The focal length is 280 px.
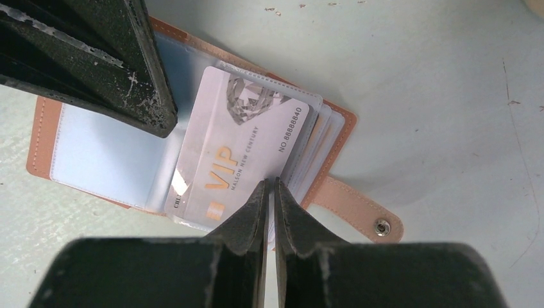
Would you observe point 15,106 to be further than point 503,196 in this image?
No

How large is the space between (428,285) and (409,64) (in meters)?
0.150

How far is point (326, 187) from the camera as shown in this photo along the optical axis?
17.7cm

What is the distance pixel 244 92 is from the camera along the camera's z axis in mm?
136

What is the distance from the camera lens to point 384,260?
0.032m

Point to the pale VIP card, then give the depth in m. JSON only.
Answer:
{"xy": [241, 147], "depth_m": 0.145}

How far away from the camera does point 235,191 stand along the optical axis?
0.152 m

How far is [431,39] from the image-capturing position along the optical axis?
0.488ft

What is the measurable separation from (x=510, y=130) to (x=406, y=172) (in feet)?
0.229

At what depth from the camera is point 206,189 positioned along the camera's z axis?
152 millimetres

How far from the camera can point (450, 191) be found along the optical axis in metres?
0.187

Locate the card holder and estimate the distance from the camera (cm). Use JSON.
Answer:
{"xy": [108, 154], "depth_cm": 15.6}

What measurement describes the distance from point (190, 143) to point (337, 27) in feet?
0.318

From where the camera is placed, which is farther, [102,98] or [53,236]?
[53,236]

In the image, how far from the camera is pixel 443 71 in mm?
156

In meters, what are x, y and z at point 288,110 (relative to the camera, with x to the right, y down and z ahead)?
(0.007, -0.022, 0.140)

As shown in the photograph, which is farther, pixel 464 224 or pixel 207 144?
pixel 464 224

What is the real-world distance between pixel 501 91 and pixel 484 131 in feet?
0.083

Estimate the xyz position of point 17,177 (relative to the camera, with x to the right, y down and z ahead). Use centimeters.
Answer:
(-15.0, 1.4, 16.0)
